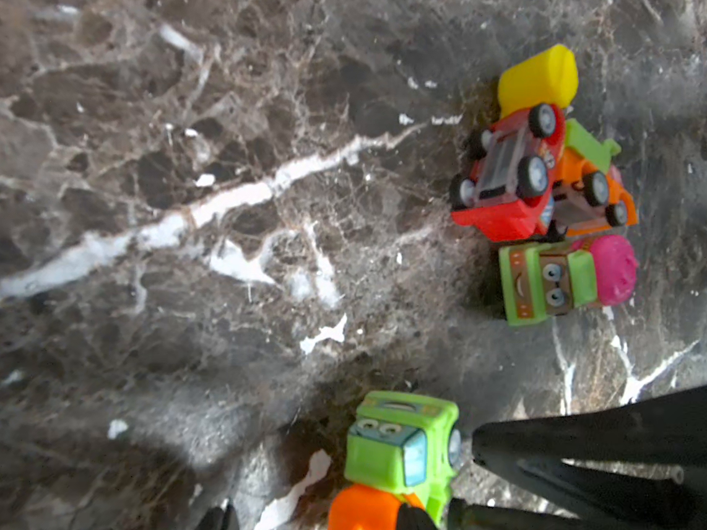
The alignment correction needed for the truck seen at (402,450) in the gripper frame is 2.2 cm right and 0.5 cm up.
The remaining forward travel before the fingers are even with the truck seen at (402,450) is 1.6 cm.
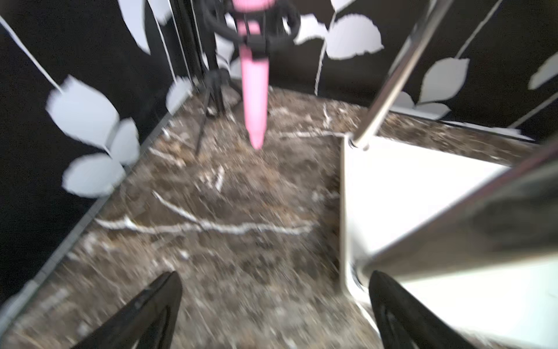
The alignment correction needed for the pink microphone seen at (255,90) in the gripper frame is 2.3 cm left and 6.0 cm up.
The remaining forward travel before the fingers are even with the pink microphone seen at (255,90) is 19.5 cm.
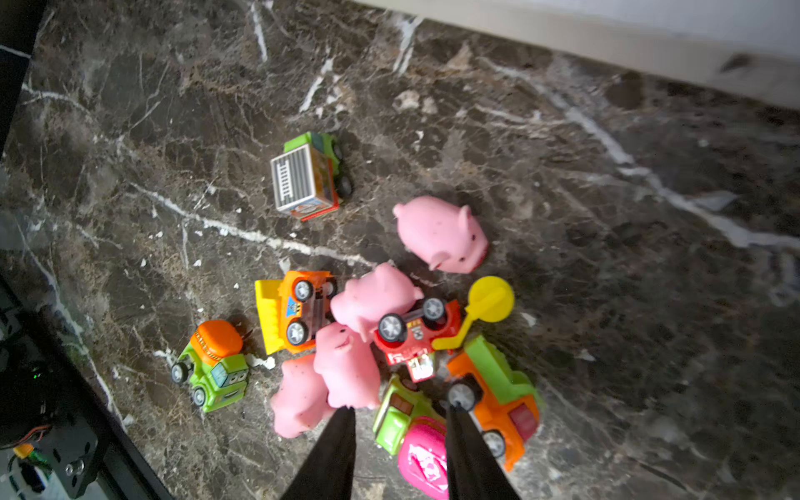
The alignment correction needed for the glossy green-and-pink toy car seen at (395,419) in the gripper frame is 0.1 cm left and 3.9 cm down.
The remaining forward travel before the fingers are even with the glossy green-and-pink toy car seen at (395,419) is 2.6 cm.
